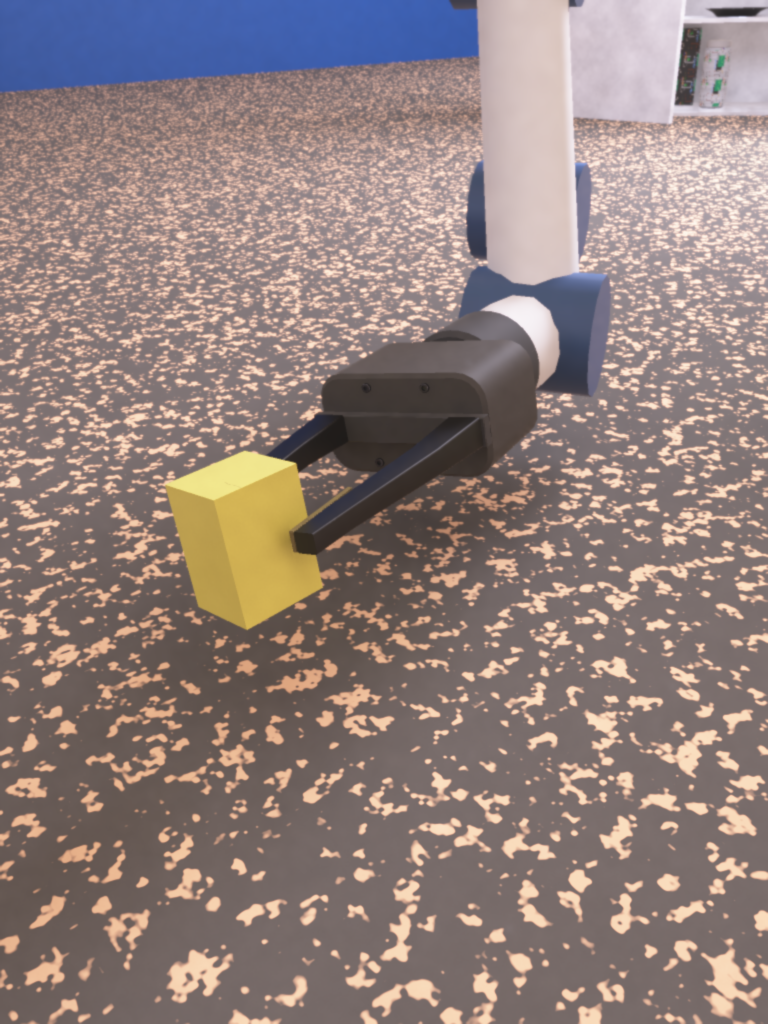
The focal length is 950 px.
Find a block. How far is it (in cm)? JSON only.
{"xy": [243, 537], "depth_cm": 36.3}
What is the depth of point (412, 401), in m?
0.475
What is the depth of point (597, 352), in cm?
61.1
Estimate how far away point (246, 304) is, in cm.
97.3
